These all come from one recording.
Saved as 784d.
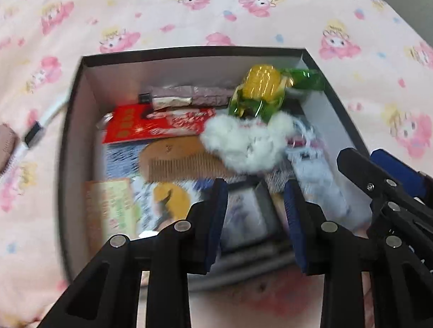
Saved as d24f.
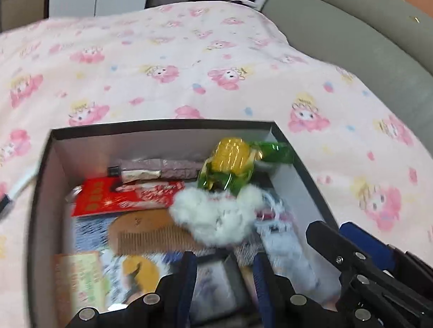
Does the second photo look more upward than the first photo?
yes
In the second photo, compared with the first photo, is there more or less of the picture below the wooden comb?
less
